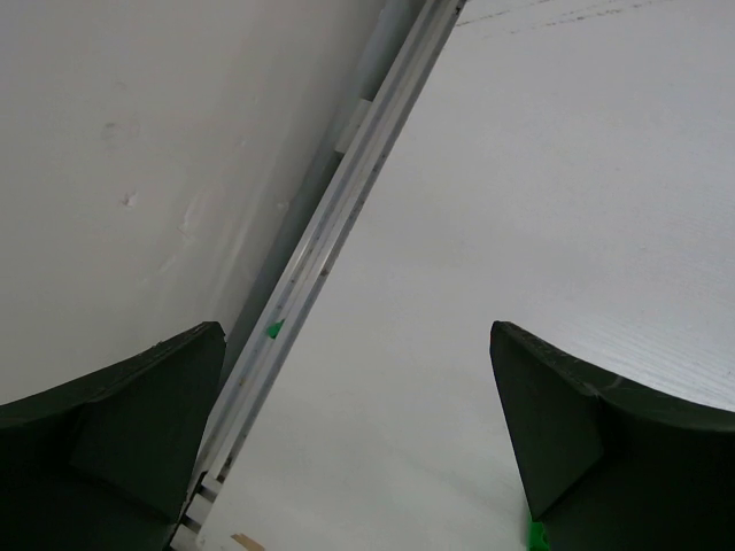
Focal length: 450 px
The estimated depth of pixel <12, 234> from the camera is 23.2 cm.
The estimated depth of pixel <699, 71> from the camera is 41.8 cm.
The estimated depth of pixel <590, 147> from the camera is 41.8 cm.
